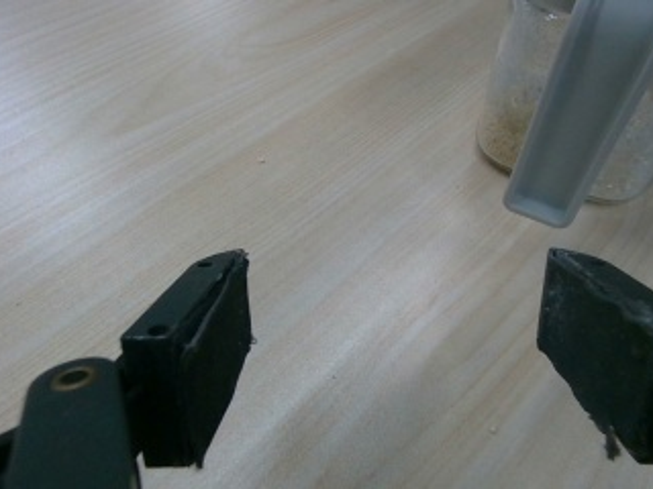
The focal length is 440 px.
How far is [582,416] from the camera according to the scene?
0.410 feet

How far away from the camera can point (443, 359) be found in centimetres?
13.9

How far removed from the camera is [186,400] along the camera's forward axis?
0.221ft

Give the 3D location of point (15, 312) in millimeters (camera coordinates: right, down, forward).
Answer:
(-107, 24, 160)

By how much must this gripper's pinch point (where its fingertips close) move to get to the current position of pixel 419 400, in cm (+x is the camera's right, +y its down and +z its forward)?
(1.0, 4.0, 2.0)

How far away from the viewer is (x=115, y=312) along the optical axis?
158 mm

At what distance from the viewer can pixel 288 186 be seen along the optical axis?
7.35 inches

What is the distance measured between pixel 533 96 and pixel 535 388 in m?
0.10

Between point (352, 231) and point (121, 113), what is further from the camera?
point (121, 113)

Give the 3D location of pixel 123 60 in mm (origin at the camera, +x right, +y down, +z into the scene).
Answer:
(-110, -101, 250)

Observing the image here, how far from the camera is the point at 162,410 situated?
0.07 m

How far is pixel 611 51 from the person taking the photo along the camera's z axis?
0.326 ft

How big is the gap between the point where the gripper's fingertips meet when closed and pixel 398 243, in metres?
0.06

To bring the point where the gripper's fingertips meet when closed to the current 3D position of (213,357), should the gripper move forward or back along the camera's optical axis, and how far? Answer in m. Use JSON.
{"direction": "back", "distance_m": 0.035}

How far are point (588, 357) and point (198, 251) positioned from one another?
5.30 inches

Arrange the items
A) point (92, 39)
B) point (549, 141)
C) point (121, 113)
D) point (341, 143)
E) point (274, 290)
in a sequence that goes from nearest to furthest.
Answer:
point (549, 141), point (274, 290), point (341, 143), point (121, 113), point (92, 39)

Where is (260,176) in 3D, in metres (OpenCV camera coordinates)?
(-0.028, -0.029, 0.191)

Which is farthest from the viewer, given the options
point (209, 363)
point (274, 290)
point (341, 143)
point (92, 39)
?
point (92, 39)

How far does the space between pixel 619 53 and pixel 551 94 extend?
17 millimetres

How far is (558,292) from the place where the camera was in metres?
0.09

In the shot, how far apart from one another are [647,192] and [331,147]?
0.13 metres

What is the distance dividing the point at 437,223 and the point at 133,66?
18.7 cm

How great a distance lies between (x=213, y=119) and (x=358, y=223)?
94mm

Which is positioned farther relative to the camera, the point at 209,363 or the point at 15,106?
the point at 15,106

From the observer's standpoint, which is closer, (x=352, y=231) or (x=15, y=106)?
(x=352, y=231)

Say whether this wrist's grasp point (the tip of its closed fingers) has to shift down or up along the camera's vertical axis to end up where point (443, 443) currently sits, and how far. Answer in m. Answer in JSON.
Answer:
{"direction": "down", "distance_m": 0.050}

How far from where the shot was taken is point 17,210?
189mm
